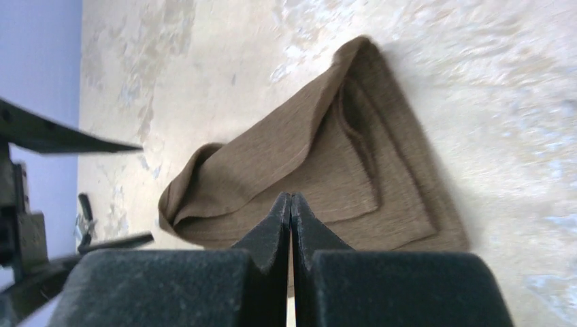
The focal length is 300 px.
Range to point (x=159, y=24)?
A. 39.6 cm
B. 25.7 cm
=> A. 39.6 cm
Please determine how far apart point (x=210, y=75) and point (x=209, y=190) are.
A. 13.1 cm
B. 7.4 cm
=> A. 13.1 cm
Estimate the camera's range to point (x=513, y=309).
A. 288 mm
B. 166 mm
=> B. 166 mm
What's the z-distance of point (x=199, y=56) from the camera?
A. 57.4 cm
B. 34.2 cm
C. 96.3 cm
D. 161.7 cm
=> B. 34.2 cm
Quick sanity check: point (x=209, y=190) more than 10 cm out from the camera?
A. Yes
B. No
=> A. Yes
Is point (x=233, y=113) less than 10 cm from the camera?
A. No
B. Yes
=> A. No
